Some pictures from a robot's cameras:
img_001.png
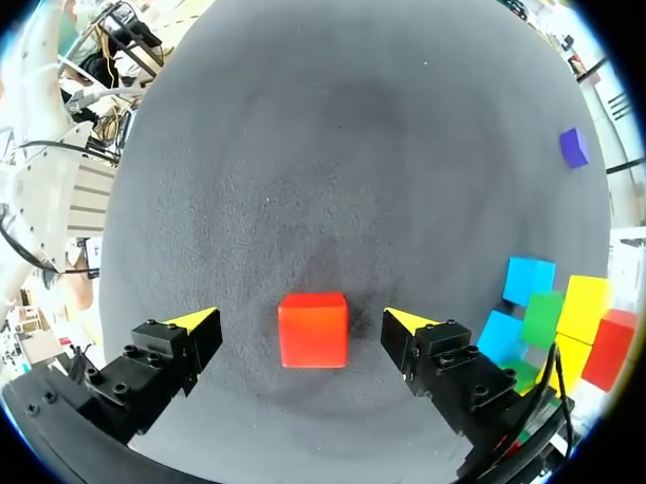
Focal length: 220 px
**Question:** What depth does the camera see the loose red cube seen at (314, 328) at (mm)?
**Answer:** 91 mm

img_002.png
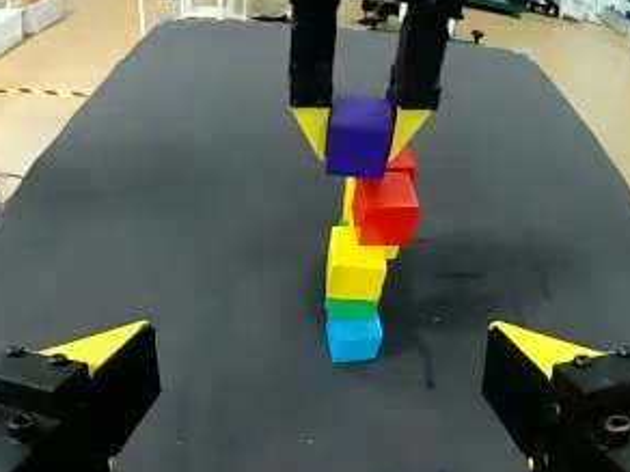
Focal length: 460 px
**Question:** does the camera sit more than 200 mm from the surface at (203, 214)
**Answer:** yes

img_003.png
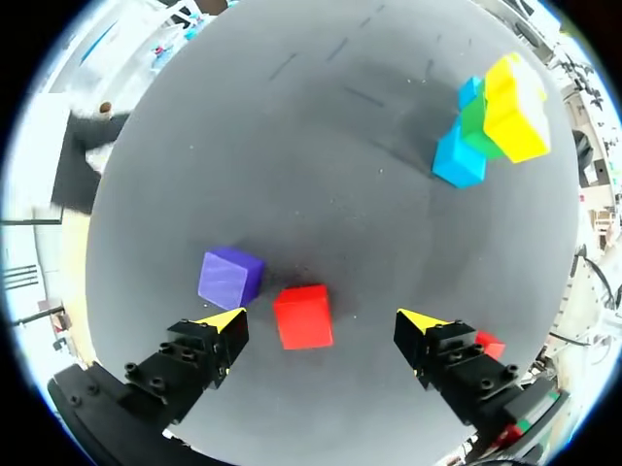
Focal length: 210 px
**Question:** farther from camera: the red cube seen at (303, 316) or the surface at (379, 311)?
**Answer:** the surface at (379, 311)

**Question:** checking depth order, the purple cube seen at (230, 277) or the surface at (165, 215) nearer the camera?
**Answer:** the purple cube seen at (230, 277)

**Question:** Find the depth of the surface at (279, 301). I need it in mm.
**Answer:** 111 mm

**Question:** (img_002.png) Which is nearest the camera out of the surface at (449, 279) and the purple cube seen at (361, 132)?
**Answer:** the purple cube seen at (361, 132)

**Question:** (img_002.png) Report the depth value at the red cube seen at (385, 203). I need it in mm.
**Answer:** 237 mm

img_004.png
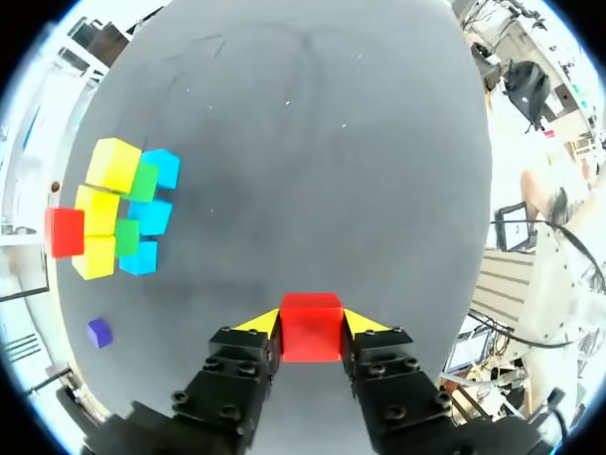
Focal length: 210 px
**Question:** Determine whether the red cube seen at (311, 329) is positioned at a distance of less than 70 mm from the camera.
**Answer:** no

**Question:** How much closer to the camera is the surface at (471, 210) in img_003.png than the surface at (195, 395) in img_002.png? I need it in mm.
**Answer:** 141 mm

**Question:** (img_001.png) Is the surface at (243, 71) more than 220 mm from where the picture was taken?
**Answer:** no

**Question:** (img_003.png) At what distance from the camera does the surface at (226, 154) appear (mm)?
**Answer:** 134 mm

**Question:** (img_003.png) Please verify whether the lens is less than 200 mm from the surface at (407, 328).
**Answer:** yes

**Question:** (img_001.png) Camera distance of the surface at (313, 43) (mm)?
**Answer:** 118 mm

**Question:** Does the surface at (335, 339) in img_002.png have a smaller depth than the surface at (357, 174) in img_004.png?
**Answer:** no

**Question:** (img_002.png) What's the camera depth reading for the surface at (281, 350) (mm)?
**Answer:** 303 mm

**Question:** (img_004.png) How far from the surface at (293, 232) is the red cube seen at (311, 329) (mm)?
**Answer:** 86 mm

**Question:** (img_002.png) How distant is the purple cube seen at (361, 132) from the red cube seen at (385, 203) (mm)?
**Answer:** 42 mm

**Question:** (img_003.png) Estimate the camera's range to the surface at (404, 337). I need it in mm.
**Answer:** 89 mm

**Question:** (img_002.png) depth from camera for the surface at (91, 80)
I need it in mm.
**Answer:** 2066 mm

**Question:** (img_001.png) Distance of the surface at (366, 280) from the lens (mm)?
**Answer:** 120 mm

